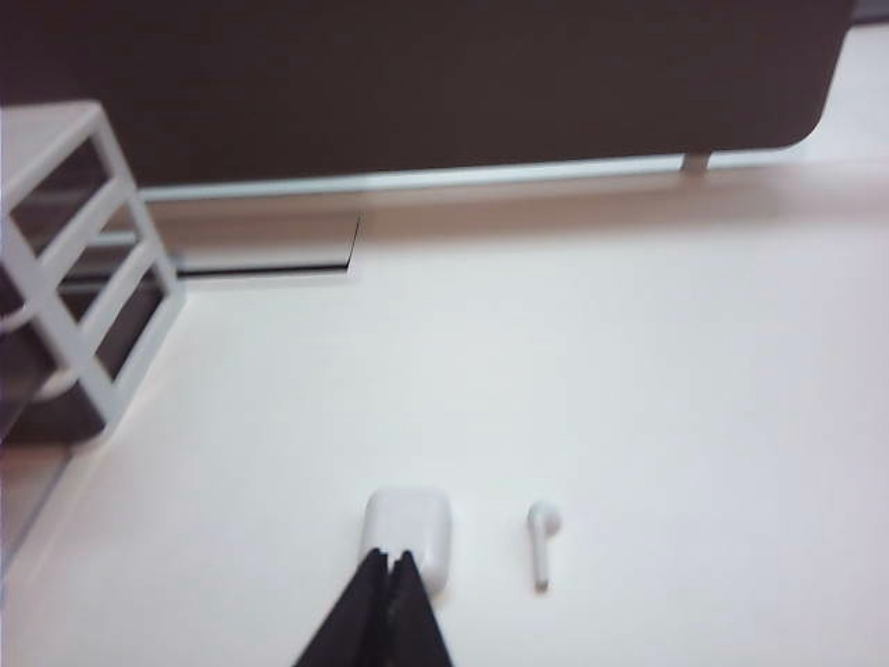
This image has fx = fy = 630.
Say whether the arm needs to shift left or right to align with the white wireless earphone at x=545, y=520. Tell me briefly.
Right for the white wireless earphone at x=545, y=520.
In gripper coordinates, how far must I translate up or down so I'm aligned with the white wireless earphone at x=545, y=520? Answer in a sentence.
You'd move 170 mm down.
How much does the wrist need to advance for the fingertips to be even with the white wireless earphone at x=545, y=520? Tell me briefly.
164 mm in the pointing direction.
